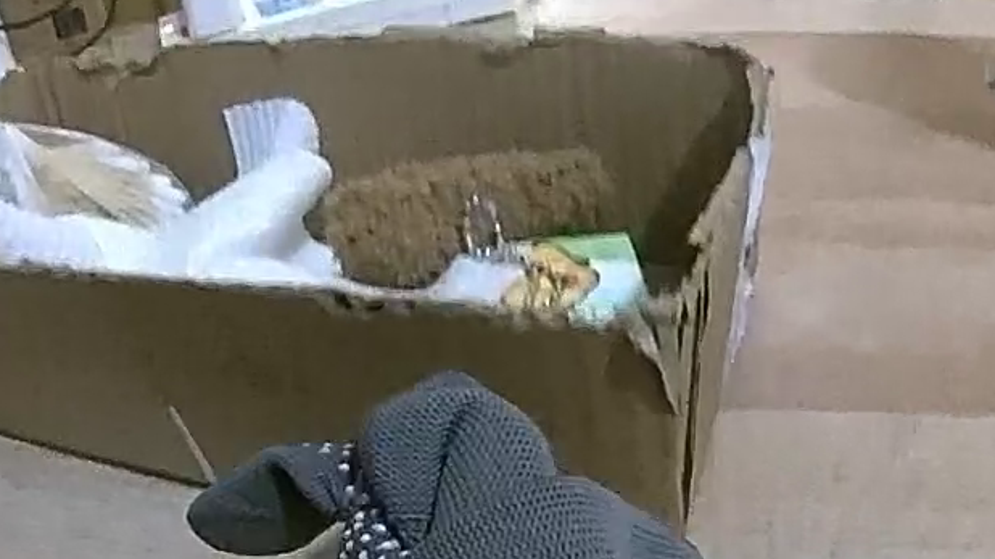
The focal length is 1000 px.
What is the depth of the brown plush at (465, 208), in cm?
25.5
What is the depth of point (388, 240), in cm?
24.1
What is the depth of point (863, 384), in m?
0.237
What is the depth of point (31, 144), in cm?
25.6
